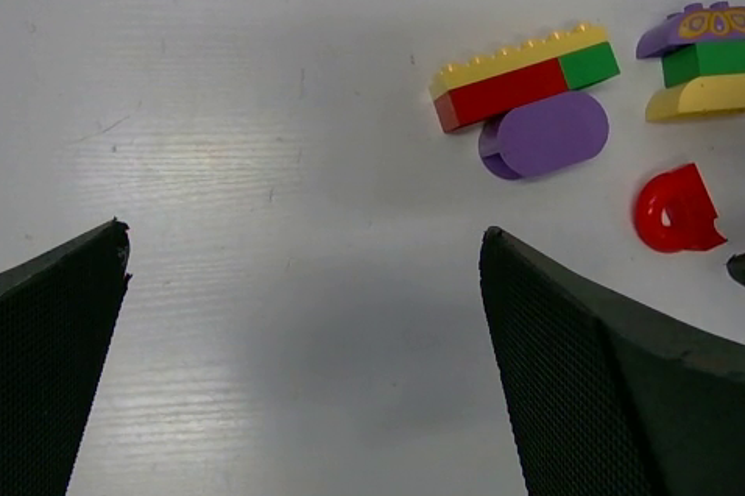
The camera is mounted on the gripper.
[request] If the robot grabbed at the view's centre and missed the green plastic block at 720,56, on which side of the green plastic block at 720,56 did that attempt land, left or right?
Options: left | right
[reply] left
[request] To keep a napkin apart from the green plastic block at 720,56, which side of the photo, right or left, should it be placed on?
Options: right | left
[reply] left
[request] Is the gripper's horizontal pixel coordinate larger or smaller than the yellow lego brick at 454,75's, when x is measured from the right edge of the camera image?
Options: smaller | larger
[reply] larger
